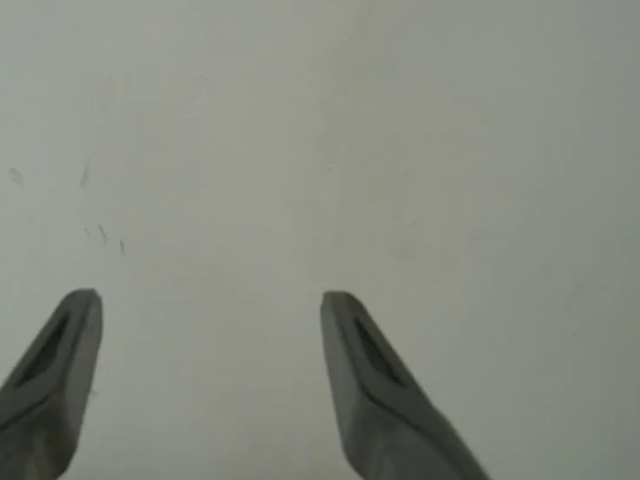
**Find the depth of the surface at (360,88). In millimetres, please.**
505 millimeters

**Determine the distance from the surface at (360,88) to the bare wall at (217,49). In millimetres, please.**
125 millimeters

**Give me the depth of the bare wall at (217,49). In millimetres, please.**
478 millimeters

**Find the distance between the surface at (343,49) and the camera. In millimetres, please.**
495 millimeters

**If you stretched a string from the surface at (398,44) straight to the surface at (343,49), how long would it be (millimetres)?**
46 millimeters

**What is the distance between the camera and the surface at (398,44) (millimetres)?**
502 millimeters

